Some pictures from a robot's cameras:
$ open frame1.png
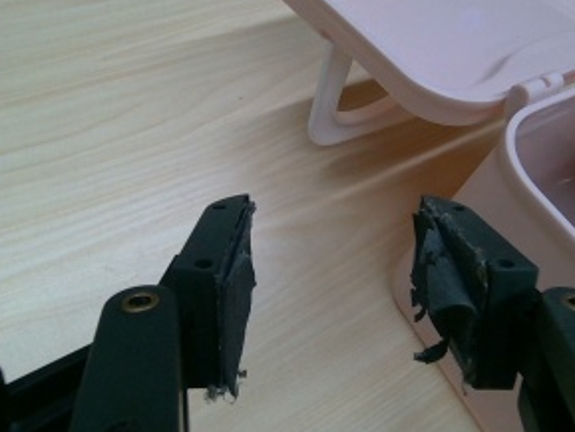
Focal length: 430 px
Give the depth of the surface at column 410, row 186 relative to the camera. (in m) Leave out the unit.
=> 0.285
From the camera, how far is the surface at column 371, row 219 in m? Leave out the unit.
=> 0.266
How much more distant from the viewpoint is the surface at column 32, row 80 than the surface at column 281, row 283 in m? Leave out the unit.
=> 0.044
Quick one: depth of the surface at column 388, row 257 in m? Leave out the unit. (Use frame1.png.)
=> 0.255
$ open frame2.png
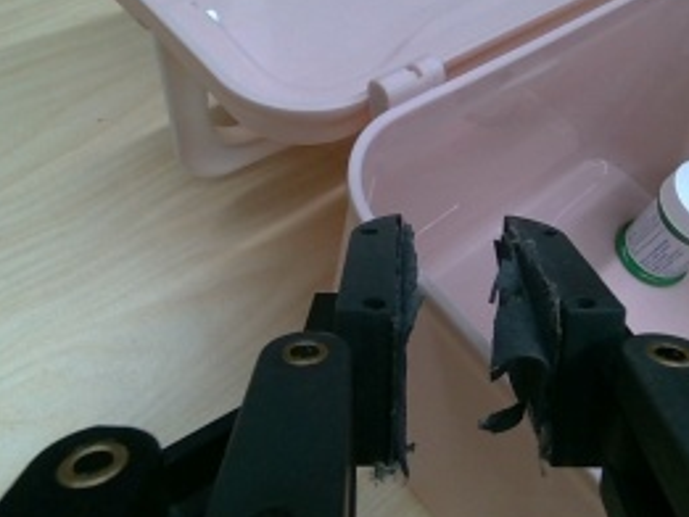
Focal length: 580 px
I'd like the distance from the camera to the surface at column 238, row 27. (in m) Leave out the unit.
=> 0.200
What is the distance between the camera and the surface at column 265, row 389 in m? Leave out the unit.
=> 0.067
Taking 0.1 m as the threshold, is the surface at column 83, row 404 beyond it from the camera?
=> Yes
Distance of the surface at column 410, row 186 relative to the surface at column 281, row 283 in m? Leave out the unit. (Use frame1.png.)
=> 0.113
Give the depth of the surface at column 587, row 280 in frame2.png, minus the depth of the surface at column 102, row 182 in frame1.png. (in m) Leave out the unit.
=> -0.172
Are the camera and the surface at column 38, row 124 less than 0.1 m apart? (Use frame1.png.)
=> No
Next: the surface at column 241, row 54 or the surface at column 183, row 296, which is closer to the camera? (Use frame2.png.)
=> surface at column 241, row 54
